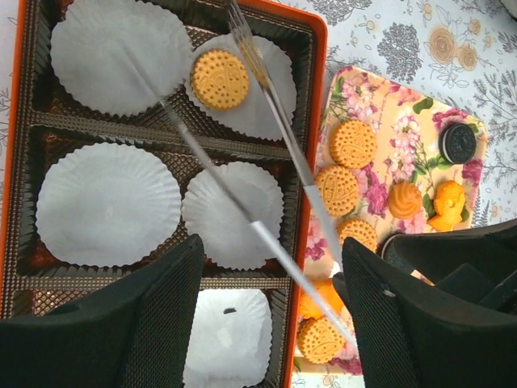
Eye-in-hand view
Q: To reach the black cookie located at (x=456, y=137), which way would the round tan cookie located at (x=218, y=73) need to slide across the image, right or left?
A: right
Q: Is the round tan cookie located at (x=218, y=73) too wide for a parallel gripper with a 1 inch stroke? Reply YES or NO.
A: YES
Q: If the robot picked up the black cookie located at (x=456, y=137) and set it down at the tray located at (x=56, y=125), would the object move farther from the camera or closer to the camera?
A: closer
Q: In image coordinates, is the round tan cookie located at (x=218, y=73) located right or left of the tray located at (x=56, y=125)?
A: right
Q: Tell me whether the black cookie located at (x=456, y=137) needs to go down or up in the image to reach the round tan cookie located at (x=218, y=73).
A: up
